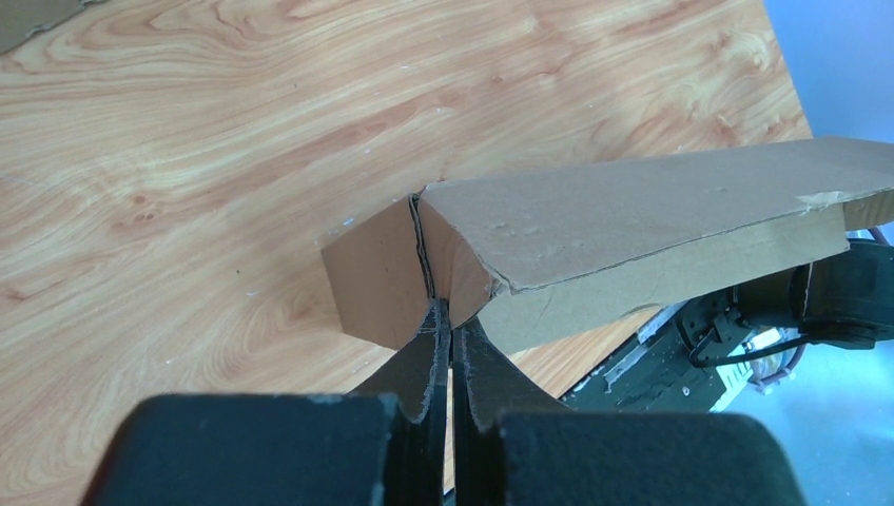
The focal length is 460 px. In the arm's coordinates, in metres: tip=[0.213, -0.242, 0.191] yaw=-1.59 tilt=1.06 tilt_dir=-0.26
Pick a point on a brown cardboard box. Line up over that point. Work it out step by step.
Brown cardboard box: pixel (520, 269)
Spot straight below the gripper: (402, 310)
Gap right in the picture ≈ 0.007 m
Gap up in the picture ≈ 0.011 m
Picture right, in the arm's axes = (cos(yaw), sin(yaw)) = (cos(-1.59), sin(-1.59)) = (-0.019, -1.000)
Picture up, in the arm's axes = (-sin(yaw), cos(yaw)) = (1.000, -0.019)
Move = gap right × picture right + gap up × picture up = 0.007 × (-0.019, -1.000) + 0.011 × (1.000, -0.019) = (0.011, -0.007) m
New position = tip + move = (0.213, -0.242) + (0.011, -0.007) = (0.224, -0.249) m
Length of the move = √(0.011² + (-0.007)²) = 0.013 m
Lined up already (within 0.02 m)? 0.013 < 0.02, so yes
